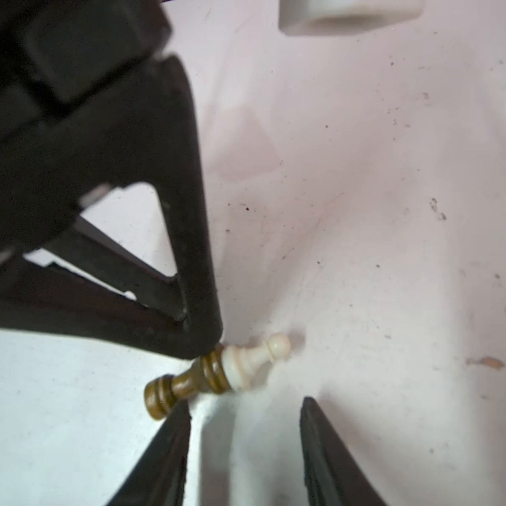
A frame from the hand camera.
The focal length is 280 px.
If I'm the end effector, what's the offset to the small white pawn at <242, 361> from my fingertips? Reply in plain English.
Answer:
Approximately 0.2 centimeters left, 0.7 centimeters up and 1.5 centimeters forward.
